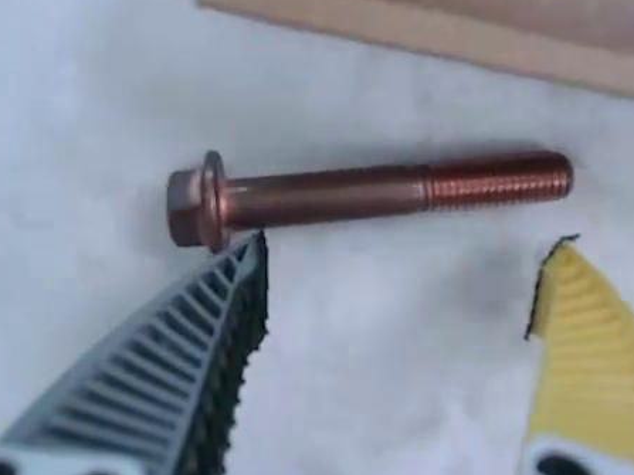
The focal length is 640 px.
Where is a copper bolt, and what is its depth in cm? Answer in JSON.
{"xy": [368, 196], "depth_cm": 15.3}
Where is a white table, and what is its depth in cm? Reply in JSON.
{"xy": [4, 16], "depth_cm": 14.6}
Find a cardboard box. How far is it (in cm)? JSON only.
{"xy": [460, 43], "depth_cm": 12.8}
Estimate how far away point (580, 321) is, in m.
0.109
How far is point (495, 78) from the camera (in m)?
0.165
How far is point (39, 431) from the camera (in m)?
0.083
